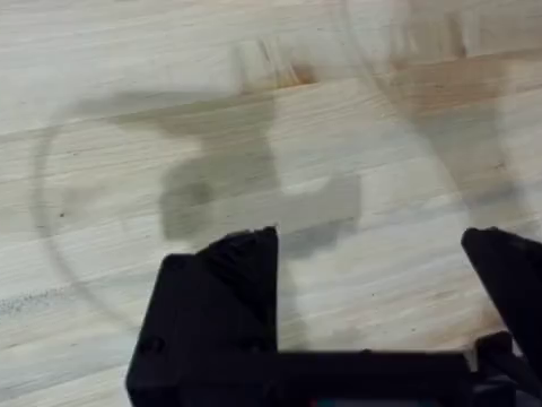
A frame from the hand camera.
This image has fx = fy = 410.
1. From the camera, how far is point (x=396, y=161)?
The image puts point (x=396, y=161) at a depth of 42.5 centimetres.
2. How do point (x=86, y=253) and point (x=405, y=273) compare, which is closer to the camera?
Of point (x=86, y=253) and point (x=405, y=273), nearest the camera position is point (x=86, y=253).
3. How far does the camera sit from point (x=309, y=245)?
Seen from the camera, point (x=309, y=245) lies at a depth of 41.9 centimetres.
